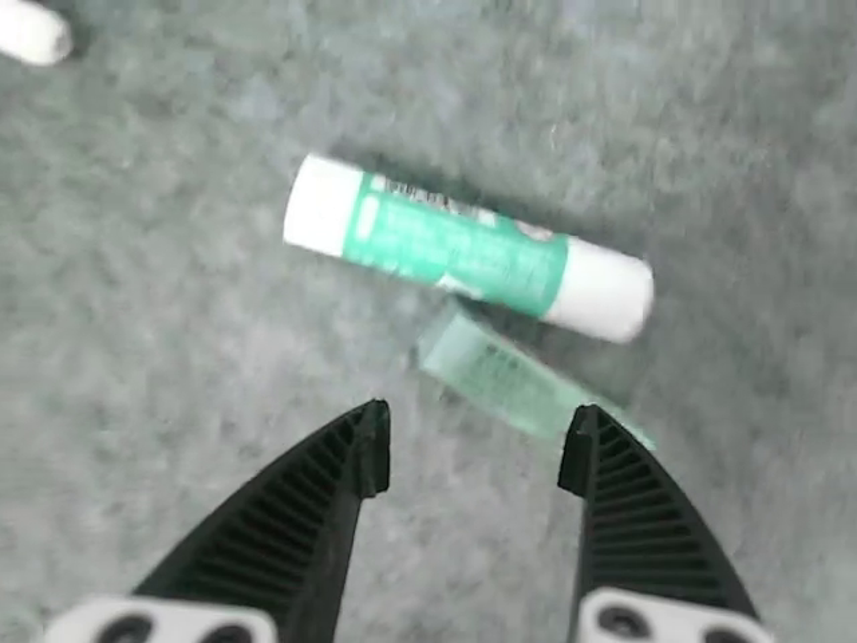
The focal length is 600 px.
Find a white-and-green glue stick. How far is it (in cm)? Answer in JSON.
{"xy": [355, 215], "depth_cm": 11.9}
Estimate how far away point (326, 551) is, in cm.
9.1
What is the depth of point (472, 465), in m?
0.163
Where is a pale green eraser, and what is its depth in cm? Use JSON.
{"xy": [462, 354], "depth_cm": 13.4}
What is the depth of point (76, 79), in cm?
13.3
